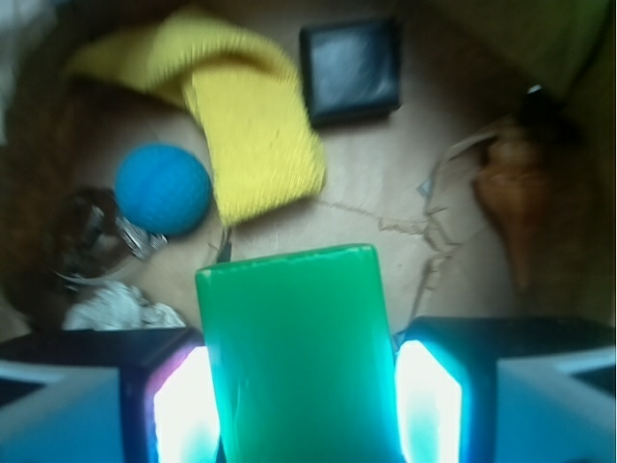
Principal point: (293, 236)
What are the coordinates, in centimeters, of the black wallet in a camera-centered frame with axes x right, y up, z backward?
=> (2.6, 8.1, -14.4)
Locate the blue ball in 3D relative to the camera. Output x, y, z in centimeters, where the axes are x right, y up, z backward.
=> (-5.2, 1.9, -12.6)
